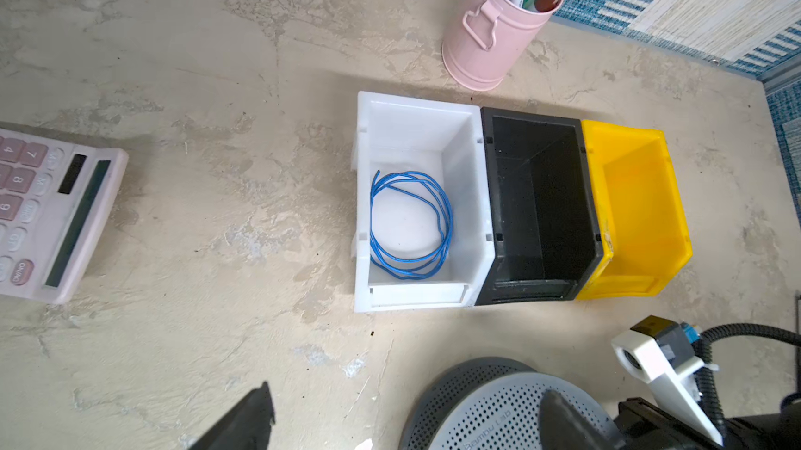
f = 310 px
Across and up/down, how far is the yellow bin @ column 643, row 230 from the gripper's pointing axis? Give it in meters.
right: 0.289 metres, down: 0.077 metres
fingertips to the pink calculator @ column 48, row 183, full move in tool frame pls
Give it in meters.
left: 0.286 metres, up: 0.007 metres, forward: 0.183 metres
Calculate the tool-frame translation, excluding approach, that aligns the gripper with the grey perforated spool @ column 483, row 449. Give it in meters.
right: 0.066 metres, down: 0.174 metres
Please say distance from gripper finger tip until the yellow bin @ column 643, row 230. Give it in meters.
0.401 metres
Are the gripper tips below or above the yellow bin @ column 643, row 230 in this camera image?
below
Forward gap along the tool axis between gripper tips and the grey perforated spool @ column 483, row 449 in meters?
0.089 metres
